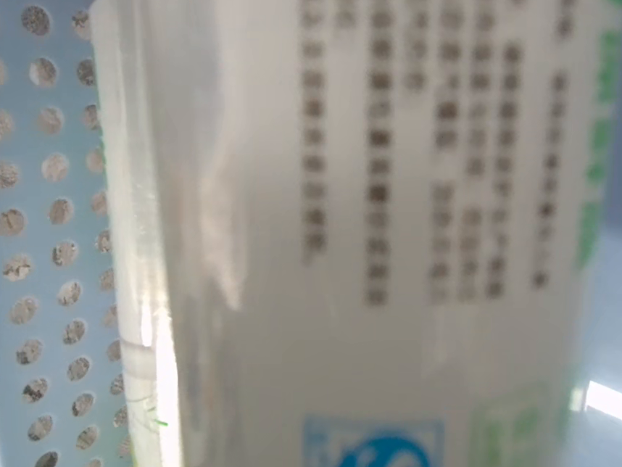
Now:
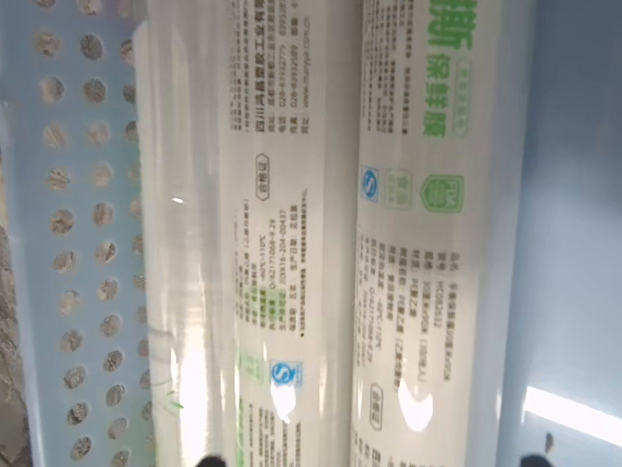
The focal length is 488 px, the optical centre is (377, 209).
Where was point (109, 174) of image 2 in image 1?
[64, 167]
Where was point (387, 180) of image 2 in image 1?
moved
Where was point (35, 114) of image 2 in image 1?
out of view
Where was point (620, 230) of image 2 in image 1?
out of view
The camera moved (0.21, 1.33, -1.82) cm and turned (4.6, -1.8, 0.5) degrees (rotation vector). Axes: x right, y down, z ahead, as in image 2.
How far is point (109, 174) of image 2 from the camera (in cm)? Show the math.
In image 1: (64, 167)
Lens distortion: small
With the camera's turn undone = (64, 167) rotated by (-4.6, 1.8, -0.5) degrees = (86, 209)
Parallax in y = 209 - 174 = 35 px
Pixels from centre = 209 - 209 = 0 px
Depth = (focal length * move down - pixels from centre * move ahead) / parallax = (488 * 1.33 - 0 * (-1.82)) / 35 = (649.04 - 0) / 35 = 649.04 / 35 = 18.5 cm
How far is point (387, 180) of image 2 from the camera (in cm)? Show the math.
In image 1: it moved, so can't triangulate
Estimated depth: about 13.2 cm
